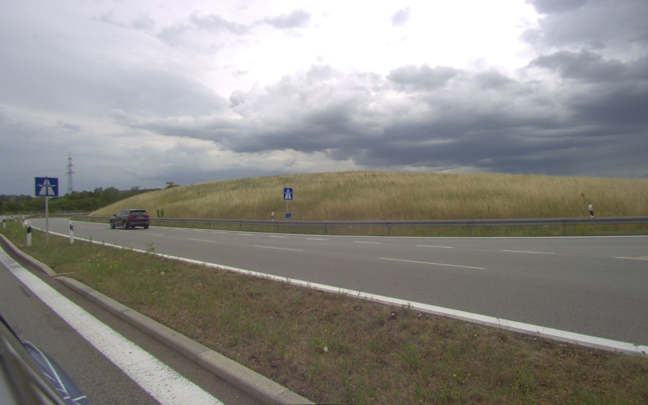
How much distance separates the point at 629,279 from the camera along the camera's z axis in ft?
20.3

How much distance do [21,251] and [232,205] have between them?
83.9 ft

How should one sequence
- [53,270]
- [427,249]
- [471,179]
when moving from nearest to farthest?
[53,270]
[427,249]
[471,179]

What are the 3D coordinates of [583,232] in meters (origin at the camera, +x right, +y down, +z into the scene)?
(11.75, 1.35, 14.98)

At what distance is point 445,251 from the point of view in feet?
36.1

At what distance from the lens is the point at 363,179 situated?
43418mm

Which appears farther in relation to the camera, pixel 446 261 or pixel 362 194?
pixel 362 194

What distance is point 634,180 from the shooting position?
31.0m

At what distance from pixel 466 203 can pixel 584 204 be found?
653cm

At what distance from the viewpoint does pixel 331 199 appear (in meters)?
33.2

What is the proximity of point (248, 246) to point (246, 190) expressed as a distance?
3513cm

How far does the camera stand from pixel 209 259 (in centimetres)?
968

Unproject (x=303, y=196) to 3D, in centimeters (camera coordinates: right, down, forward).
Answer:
(-176, -54, 3731)

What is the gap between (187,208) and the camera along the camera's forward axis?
4180 centimetres

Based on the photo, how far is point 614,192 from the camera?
23063mm

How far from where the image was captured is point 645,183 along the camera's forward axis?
29552mm

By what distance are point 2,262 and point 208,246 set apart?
6.13 metres

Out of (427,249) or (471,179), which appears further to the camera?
(471,179)

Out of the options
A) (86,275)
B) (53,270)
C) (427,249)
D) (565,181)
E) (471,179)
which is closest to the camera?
(86,275)

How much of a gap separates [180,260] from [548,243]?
41.4ft

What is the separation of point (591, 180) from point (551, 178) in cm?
802

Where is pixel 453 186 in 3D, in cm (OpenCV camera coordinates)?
(1324, -144, 3323)

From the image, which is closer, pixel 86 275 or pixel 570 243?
pixel 86 275
